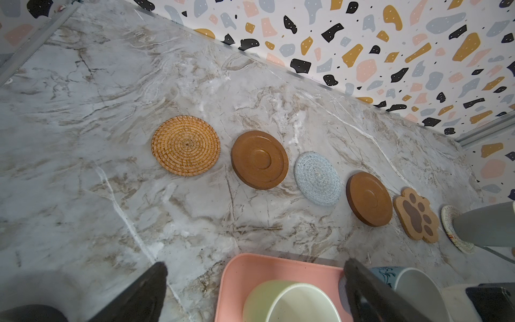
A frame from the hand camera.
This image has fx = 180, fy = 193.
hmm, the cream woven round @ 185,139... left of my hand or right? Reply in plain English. Left, no doubt.
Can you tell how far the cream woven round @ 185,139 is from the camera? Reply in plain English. Somewhere near 12.0 inches.
